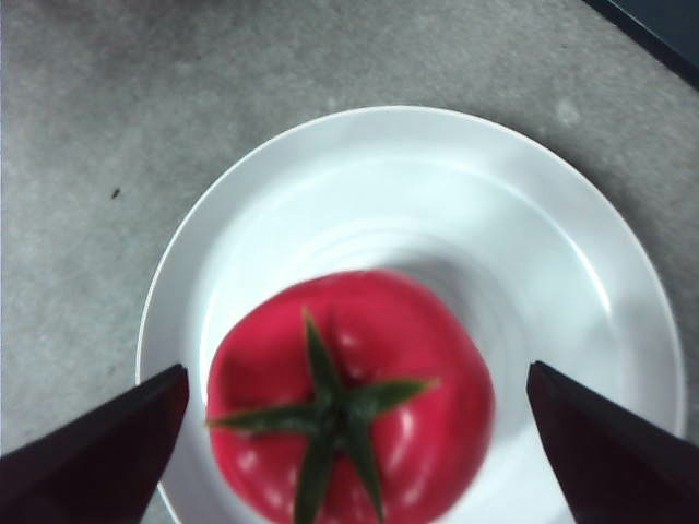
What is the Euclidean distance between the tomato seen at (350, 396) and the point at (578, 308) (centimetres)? 9.0
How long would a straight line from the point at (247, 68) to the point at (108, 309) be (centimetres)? 12.1
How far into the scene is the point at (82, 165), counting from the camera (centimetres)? 22.7
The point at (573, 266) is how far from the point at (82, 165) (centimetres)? 21.3
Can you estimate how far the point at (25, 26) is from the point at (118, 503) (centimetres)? 24.9
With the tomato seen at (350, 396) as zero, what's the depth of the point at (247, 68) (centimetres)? 8.4
